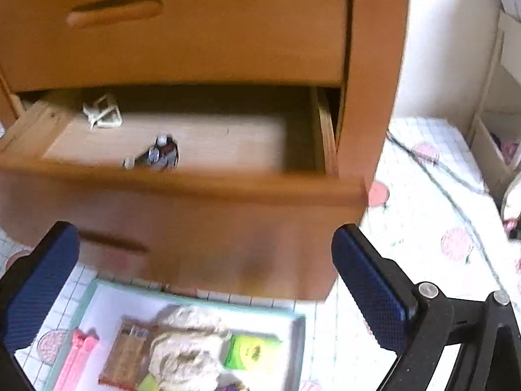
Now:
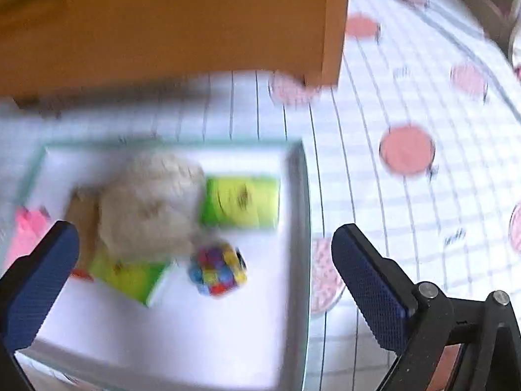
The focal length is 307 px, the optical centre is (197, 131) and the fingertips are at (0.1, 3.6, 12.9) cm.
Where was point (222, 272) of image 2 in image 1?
out of view
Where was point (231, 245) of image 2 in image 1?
[243, 384]
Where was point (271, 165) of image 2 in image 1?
[279, 328]
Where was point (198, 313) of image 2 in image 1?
out of view
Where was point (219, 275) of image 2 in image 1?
out of view
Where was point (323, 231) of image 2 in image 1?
[309, 377]
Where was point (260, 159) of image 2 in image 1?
[272, 320]
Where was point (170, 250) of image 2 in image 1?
[200, 381]
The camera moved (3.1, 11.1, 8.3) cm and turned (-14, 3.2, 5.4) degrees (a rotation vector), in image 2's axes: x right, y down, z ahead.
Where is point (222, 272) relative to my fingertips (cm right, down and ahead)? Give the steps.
Match in image 1: out of view, so can't triangulate
Estimated depth ≈ 20.7 cm
Right of the camera ≈ 1.8 cm
Down from the camera ≈ 10.3 cm
Offset = (right, down, depth) - fingertips = (1.8, 10.3, 20.7) - (0.1, 3.6, 12.9) = (1.7, 6.7, 7.8) cm
Is that point where the fingertips would close? no
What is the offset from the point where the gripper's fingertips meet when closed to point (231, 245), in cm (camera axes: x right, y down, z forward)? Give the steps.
Match in image 1: (243, 384)
Lens distortion: too large to triangulate
Estimated depth ≈ 22.4 cm
Right of the camera ≈ 2.6 cm
Down from the camera ≈ 8.8 cm
Offset = (right, down, depth) - fingertips = (2.6, 8.8, 22.4) - (0.1, 3.6, 12.9) = (2.5, 5.2, 9.5) cm
Is that point where the fingertips would close? no
